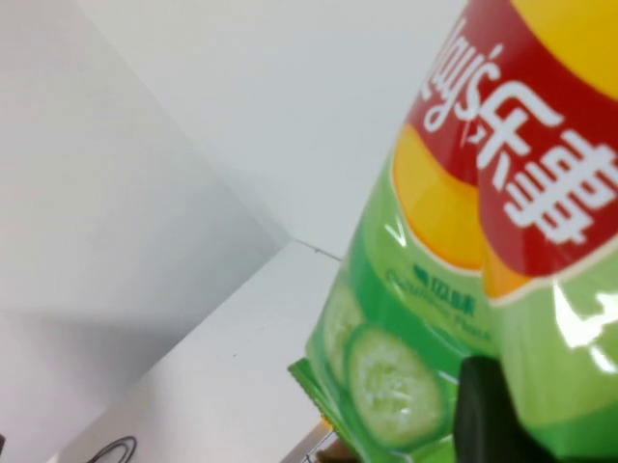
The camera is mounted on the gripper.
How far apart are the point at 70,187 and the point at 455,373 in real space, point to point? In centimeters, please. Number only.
110.0

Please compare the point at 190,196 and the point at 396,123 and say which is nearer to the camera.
point at 396,123

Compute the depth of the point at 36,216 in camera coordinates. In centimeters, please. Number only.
110.0

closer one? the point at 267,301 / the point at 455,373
point at 455,373

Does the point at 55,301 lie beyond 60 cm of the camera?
yep

